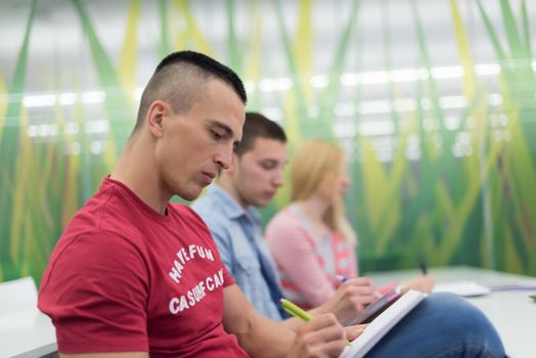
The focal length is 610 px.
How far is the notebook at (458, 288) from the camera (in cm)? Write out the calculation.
Opposite edges: (433, 289), (490, 289)
True span ≈ 19.7 cm
Apparent span = 490 - 433 = 57 px
Distance = focal length · true span / apparent span = 610 · 19.7 / 57 = 210.8 cm
